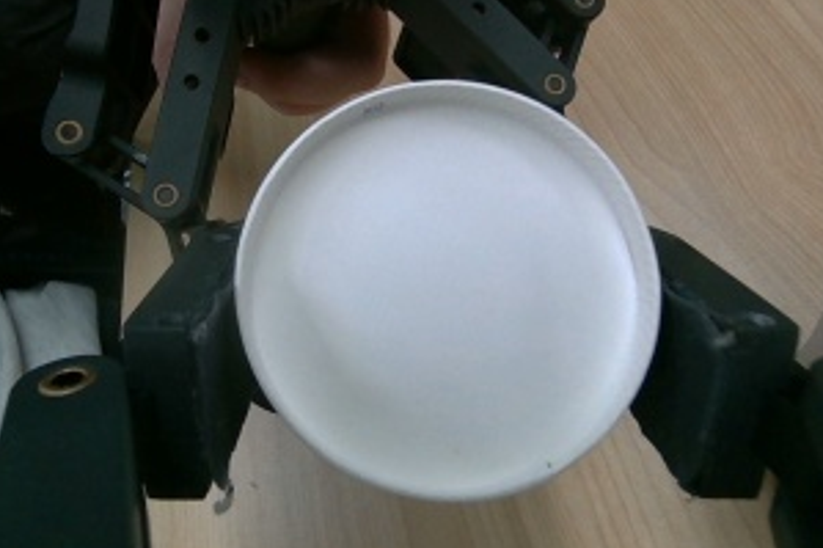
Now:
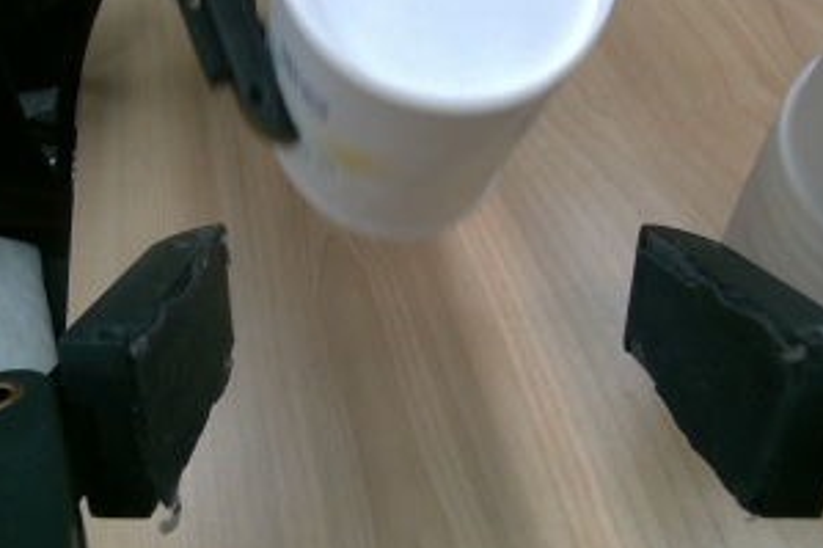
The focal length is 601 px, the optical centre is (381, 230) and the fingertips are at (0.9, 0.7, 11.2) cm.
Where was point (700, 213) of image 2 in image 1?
[785, 281]
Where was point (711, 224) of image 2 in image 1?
[799, 298]
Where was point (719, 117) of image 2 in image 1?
[804, 167]
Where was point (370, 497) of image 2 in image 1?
out of view
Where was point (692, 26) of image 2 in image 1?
[770, 61]
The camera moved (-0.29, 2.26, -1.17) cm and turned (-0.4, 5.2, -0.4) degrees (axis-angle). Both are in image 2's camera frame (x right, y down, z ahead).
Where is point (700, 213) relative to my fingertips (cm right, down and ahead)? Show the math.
Match in image 1: (785, 281)
Lens distortion: small
With the camera's turn undone = (785, 281) rotated by (0.4, -5.2, 0.4) degrees = (710, 277)
Disparity in y = 277 − 213 = 64 px
Pixels from centre = 277 − 230 = 47 px
Depth = (focal length × move down − pixels from centre × move ahead) ÷ disparity = (601 × 2.26 − 47 × (-1.17)) ÷ 64 = (1358.26 − (-54.99)) ÷ 64 = 1413.25 ÷ 64 = 22.1 cm
Right of the camera = (x − centre x) × depth ÷ focal length = (700 − 381) × 22.1 ÷ 601 = 11.7 cm
Down from the camera = (y − centre y) × depth ÷ focal length = (213 − 230) × 22.1 ÷ 601 = -0.6 cm
From the fingertips = (right, down, depth) − fingertips = (11.7, -0.6, 22.1) − (0.9, 0.7, 11.2) = (10.8, -1.3, 10.9) cm
Would closing now pinch that exact spot? no
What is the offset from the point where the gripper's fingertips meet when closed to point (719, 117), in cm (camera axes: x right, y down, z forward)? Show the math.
Match in image 1: (804, 167)
Lens distortion: small
With the camera's turn undone = (804, 167) rotated by (0.4, -5.2, 0.4) degrees = (728, 169)
Disparity in y = 169 − 117 = 52 px
Pixels from centre = 169 − 230 = -61 px
Depth = (focal length × move down − pixels from centre × move ahead) ÷ disparity = (601 × 2.26 − (-61) × (-1.17)) ÷ 52 = (1358.26 − 71.37) ÷ 52 = 1286.89 ÷ 52 = 24.7 cm
Right of the camera ≈ 14.0 cm
Down from the camera ≈ -4.7 cm
From the fingertips = (right, down, depth) − fingertips = (14.0, -4.7, 24.7) − (0.9, 0.7, 11.2) = (13.1, -5.4, 13.5) cm
Would closing now pinch that exact spot? no
